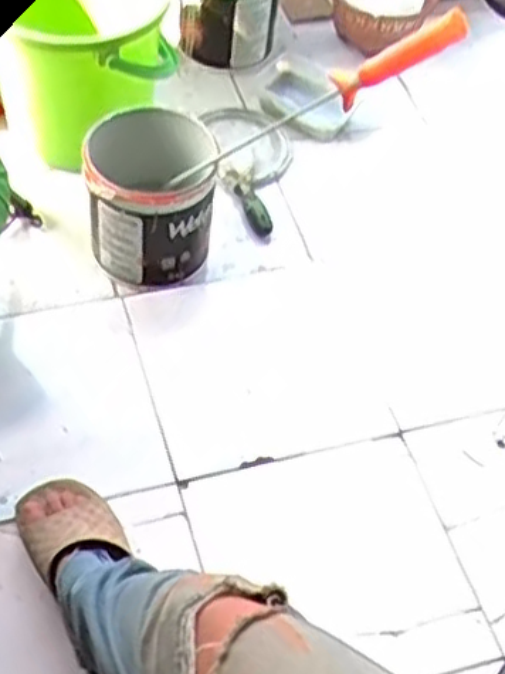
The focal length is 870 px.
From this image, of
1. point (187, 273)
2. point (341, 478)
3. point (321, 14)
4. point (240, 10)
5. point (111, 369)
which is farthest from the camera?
point (321, 14)

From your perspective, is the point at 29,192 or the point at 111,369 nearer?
the point at 111,369

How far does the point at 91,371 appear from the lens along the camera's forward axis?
122.8 centimetres

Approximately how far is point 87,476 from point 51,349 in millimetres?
310

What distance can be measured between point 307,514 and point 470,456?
231 millimetres

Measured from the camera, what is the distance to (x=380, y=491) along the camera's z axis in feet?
3.507

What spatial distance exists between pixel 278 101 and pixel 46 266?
54.9 centimetres

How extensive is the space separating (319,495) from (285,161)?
0.674 m

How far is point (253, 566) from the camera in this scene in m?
0.990

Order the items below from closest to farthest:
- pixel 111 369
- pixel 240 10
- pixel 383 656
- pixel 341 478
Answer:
1. pixel 383 656
2. pixel 341 478
3. pixel 111 369
4. pixel 240 10

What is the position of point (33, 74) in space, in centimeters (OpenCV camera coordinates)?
(-32.4, -38.6, 130.7)

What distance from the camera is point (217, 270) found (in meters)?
1.353

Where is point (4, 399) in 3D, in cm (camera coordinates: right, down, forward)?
(-32.2, 8.1, 111.5)

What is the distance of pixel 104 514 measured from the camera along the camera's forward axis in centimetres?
97.9

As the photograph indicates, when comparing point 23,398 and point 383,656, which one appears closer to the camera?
point 383,656

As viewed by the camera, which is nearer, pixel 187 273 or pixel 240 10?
pixel 187 273

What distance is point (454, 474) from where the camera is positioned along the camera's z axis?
108.9 cm

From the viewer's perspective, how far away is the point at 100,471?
1.048 m

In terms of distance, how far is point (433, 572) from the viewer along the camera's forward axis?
1.009 m

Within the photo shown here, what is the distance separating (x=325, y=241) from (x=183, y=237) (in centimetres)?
28.5

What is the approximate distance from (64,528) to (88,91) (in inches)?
26.97

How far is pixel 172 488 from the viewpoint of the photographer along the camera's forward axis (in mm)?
1048

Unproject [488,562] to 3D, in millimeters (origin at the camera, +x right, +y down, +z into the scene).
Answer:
(277, 265, 1019)
